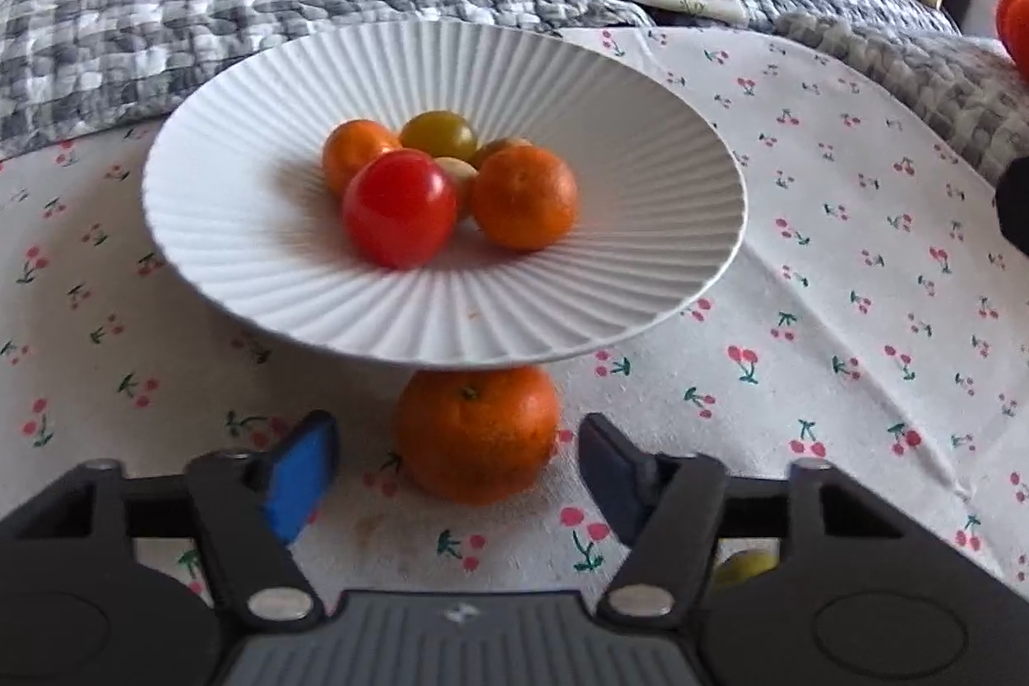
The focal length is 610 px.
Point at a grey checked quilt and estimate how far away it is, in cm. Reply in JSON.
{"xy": [16, 39], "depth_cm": 25.0}
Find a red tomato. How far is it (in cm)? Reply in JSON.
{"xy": [399, 209], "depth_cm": 18.8}
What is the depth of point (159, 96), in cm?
27.2
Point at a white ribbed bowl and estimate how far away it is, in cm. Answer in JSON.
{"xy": [271, 294], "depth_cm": 16.3}
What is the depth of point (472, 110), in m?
0.272
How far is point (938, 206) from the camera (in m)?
0.258
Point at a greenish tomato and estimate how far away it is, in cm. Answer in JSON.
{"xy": [438, 133], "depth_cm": 23.7}
